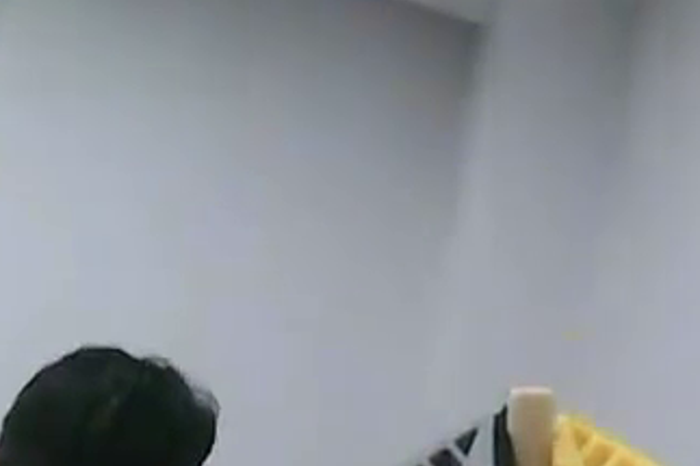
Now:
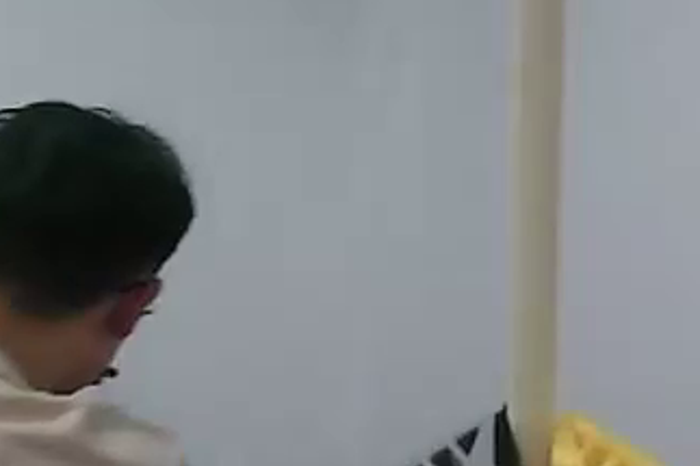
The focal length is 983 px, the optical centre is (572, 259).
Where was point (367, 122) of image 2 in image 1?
[408, 379]
